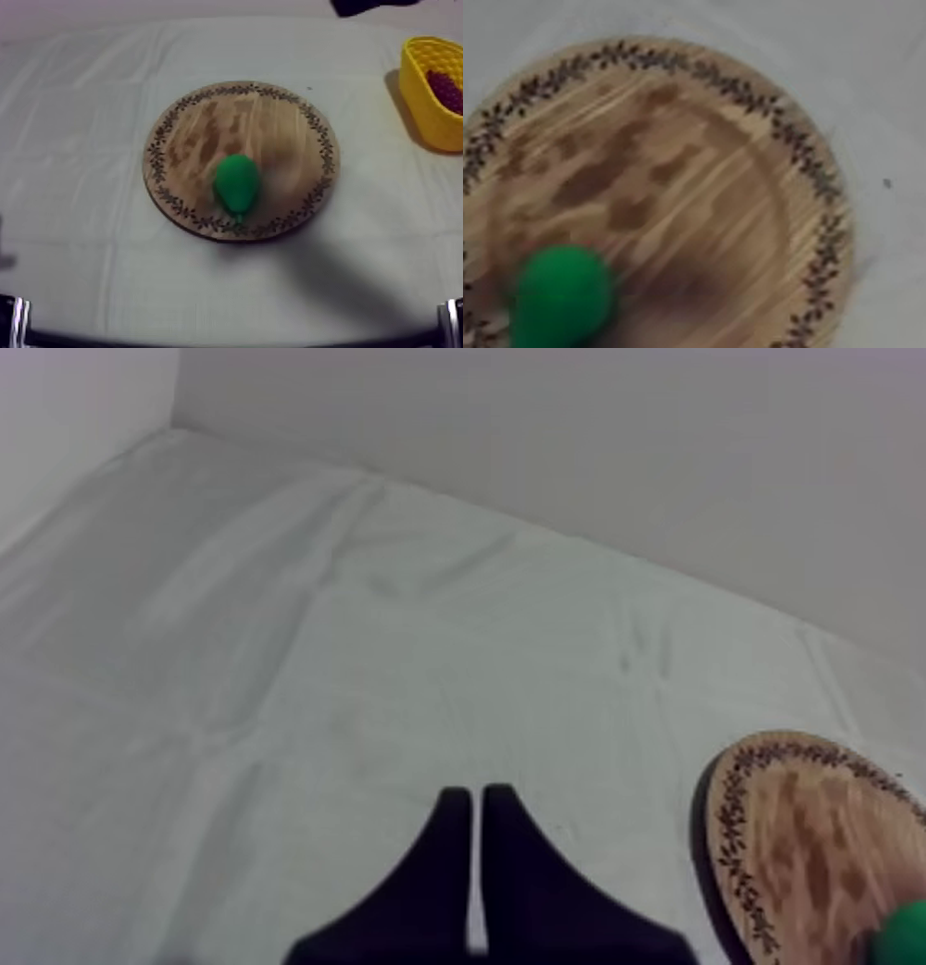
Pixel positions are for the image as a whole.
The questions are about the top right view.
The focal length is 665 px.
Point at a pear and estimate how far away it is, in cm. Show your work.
Location: (562, 302)
Endpoints: (508, 308), (609, 320)
Size in the image = √((609 - 508)² + (320 - 308)²) = 102 px
True size ≈ 6.6 cm
Distance = focal length × true size / size in the image = 665 × 6.6 / 102 = 43.0 cm
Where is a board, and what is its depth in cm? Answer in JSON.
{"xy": [700, 186], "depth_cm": 47.3}
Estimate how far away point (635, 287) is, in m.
0.457
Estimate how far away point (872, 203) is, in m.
0.466
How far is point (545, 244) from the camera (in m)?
0.468
